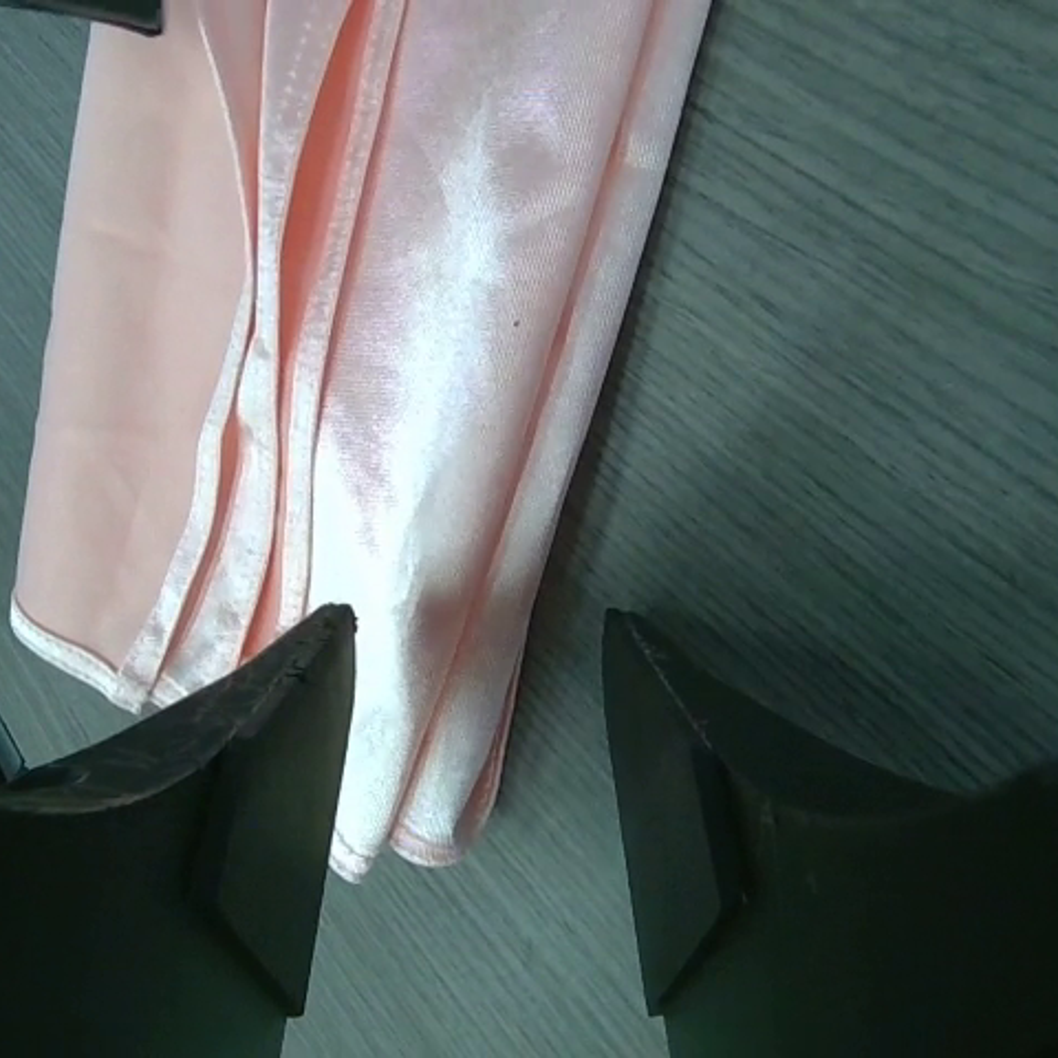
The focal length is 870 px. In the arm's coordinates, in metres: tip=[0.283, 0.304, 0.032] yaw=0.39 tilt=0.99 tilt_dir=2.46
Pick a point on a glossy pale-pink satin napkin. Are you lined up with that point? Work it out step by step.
Glossy pale-pink satin napkin: at (358, 219)
Spot straight below the gripper: (504, 625)
Gap right in the picture ≈ -0.034 m
Gap up in the picture ≈ 0.078 m
Picture right, in the arm's axes = (cos(yaw), sin(yaw)) = (cos(0.39), sin(0.39)) = (0.925, 0.380)
Picture up, in the arm's axes = (-sin(yaw), cos(yaw)) = (-0.380, 0.925)
Move = gap right × picture right + gap up × picture up = -0.034 × (0.925, 0.380) + 0.078 × (-0.380, 0.925) = (-0.061, 0.059) m
Goal = tip + move = (0.283, 0.304) + (-0.061, 0.059) = (0.222, 0.363) m
Distance to move = √((-0.061)² + 0.059²) = 0.085 m
Lined up (within 0.02 m)? 0.085 ≥ 0.02, so no
